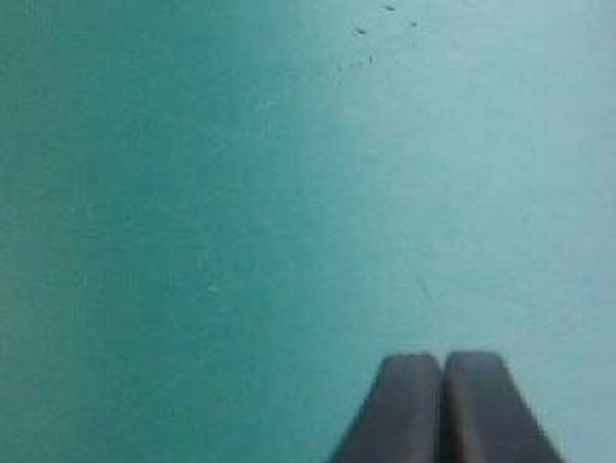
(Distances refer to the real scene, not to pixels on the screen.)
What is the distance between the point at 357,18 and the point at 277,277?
3.53 inches

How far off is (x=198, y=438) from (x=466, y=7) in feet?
0.497

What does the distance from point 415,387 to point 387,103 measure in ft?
0.670

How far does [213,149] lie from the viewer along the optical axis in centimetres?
30.0

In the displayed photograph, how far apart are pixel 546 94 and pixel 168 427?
0.457 ft

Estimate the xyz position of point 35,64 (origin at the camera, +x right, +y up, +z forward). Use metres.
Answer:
(-0.078, 0.049, 0.315)

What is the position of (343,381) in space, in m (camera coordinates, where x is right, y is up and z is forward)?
(0.009, -0.037, 0.263)

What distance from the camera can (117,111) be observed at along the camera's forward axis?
0.308m

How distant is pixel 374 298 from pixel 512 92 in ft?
0.253

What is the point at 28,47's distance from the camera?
31.9 cm

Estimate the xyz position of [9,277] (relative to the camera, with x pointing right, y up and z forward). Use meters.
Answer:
(-0.076, -0.011, 0.286)

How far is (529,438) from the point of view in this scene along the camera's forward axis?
0.095m

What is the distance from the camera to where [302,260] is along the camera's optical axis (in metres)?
0.281

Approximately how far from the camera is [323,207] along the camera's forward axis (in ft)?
0.945

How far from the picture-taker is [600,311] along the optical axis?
10.45 inches

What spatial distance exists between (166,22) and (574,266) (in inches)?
5.69

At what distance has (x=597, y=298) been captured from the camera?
26.7 cm

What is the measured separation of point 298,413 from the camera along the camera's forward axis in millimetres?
260
